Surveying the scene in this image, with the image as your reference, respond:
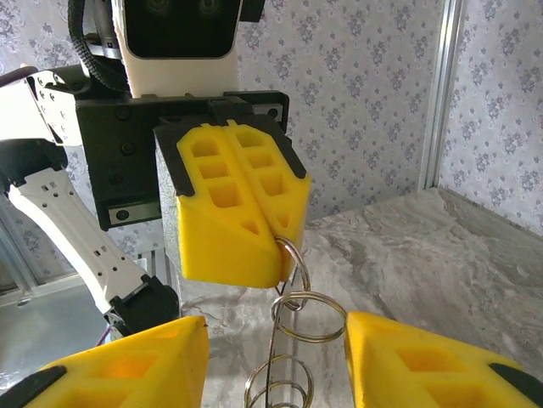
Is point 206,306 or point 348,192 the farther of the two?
point 348,192

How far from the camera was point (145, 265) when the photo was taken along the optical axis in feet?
2.368

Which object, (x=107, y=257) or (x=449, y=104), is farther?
(x=449, y=104)

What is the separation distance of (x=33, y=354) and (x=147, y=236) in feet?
0.965

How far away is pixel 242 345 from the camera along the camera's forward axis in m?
0.520

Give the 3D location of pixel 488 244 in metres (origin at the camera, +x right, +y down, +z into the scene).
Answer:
(0.443, 0.082, 0.674)

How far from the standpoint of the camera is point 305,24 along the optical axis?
2.182 feet

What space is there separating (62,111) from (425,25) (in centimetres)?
79.2

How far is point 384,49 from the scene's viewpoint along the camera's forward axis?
745mm

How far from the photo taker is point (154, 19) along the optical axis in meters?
0.122

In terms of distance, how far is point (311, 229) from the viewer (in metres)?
0.787

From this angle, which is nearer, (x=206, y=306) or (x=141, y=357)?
(x=141, y=357)

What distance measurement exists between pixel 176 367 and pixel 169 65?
12.2 centimetres

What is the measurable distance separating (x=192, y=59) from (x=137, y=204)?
72mm

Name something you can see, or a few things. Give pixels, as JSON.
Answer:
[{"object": "keyring", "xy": [304, 315]}]

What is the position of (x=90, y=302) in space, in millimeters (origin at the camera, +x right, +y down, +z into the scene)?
(-355, 190, 639)

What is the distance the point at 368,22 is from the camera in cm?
70.6

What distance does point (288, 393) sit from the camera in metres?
0.445
